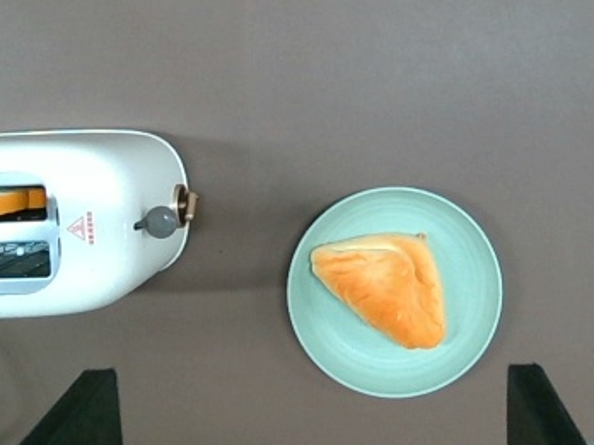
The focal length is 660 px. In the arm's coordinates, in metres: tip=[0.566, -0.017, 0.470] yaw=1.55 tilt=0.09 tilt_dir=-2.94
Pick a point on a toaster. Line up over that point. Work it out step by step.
Toaster: at (99, 220)
Spot straight below the gripper: (363, 171)
Offset right in the image ≈ -0.186 m
Offset up in the image ≈ -0.016 m
Image right, in the arm's axes = (cos(yaw), sin(yaw)) = (cos(1.55), sin(1.55)) = (0.021, 1.000)
Image up, in the arm's axes = (-sin(yaw), cos(yaw)) = (-1.000, 0.021)
Move = offset right × image right + offset up × image up = -0.186 × (0.021, 1.000) + (-0.016) × (-1.000, 0.021) = (0.012, -0.186) m
New position = tip + move = (0.566, -0.017) + (0.012, -0.186) = (0.578, -0.203) m
Distance to move = √(0.012² + (-0.186)²) = 0.186 m
Lined up before moving (within 0.02 m)? 0.186 ≥ 0.02, so no
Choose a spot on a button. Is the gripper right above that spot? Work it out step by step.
Button: at (161, 220)
Spot straight below the gripper: (363, 171)
Offset right in the image ≈ -0.150 m
Offset up in the image ≈ -0.020 m
Image right, in the arm's axes = (cos(yaw), sin(yaw)) = (cos(1.55), sin(1.55)) = (0.021, 1.000)
Image up, in the arm's axes = (-sin(yaw), cos(yaw)) = (-1.000, 0.021)
Move = offset right × image right + offset up × image up = -0.150 × (0.021, 1.000) + (-0.020) × (-1.000, 0.021) = (0.017, -0.150) m
New position = tip + move = (0.566, -0.017) + (0.017, -0.150) = (0.583, -0.167) m
Distance to move = √(0.017² + (-0.150)²) = 0.151 m
Lined up (within 0.02 m)? 0.151 ≥ 0.02, so no
